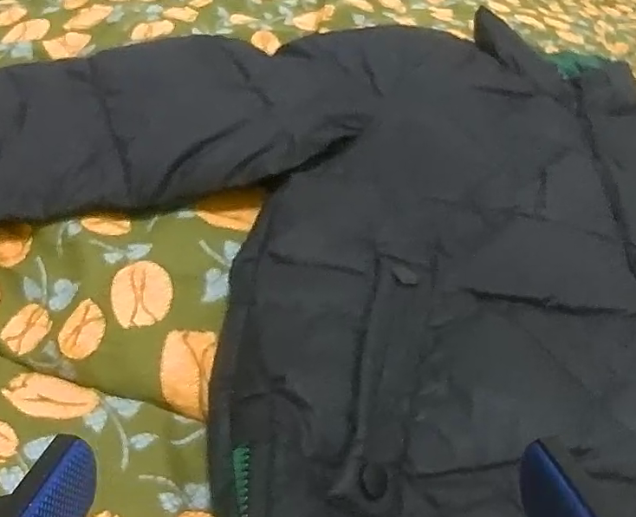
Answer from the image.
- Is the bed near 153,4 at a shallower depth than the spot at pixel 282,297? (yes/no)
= no
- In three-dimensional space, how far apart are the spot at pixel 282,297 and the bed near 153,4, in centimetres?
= 39.5
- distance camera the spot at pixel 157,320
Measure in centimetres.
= 25.4
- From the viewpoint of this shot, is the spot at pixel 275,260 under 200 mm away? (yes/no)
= no
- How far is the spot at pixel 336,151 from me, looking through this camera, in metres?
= 0.342
